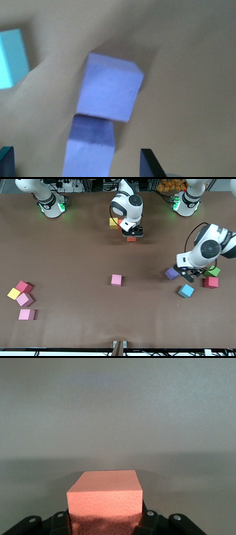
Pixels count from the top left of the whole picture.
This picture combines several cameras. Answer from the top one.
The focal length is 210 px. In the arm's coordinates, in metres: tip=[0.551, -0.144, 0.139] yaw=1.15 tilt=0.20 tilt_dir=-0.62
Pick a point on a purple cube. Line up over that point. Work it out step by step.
Purple cube: pixel (109, 88)
Going straight down, the gripper lands at: (84, 112)
Offset right in the image ≈ 0.029 m
Offset up in the image ≈ 0.029 m
Image right, in the arm's axes = (cos(yaw), sin(yaw)) = (cos(1.15), sin(1.15)) = (0.408, 0.913)
Image up, in the arm's axes = (-sin(yaw), cos(yaw)) = (-0.913, 0.408)
Move = offset right · image right + offset up · image up = 0.029 · (0.408, 0.913) + 0.029 · (-0.913, 0.408) = (-0.015, 0.038) m
Target = tip + move = (0.551, -0.144) + (-0.015, 0.038) = (0.536, -0.106) m
Length of the move = √((-0.015)² + 0.038²) = 0.041 m
Lined up before the move (within 0.02 m)? 0.041 ≥ 0.02, so no
